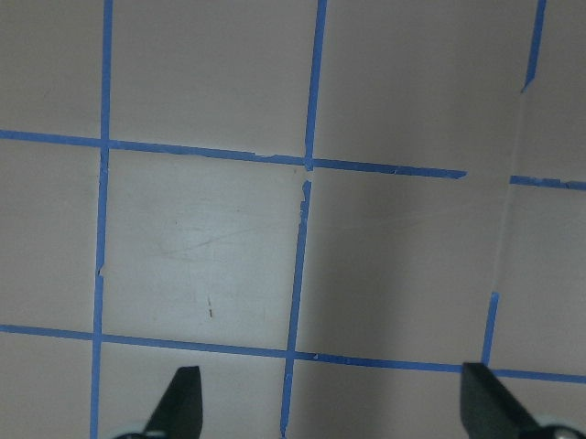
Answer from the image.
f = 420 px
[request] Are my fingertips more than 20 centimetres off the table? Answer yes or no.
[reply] Yes
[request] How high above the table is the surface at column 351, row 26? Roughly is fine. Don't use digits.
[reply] Zero centimetres
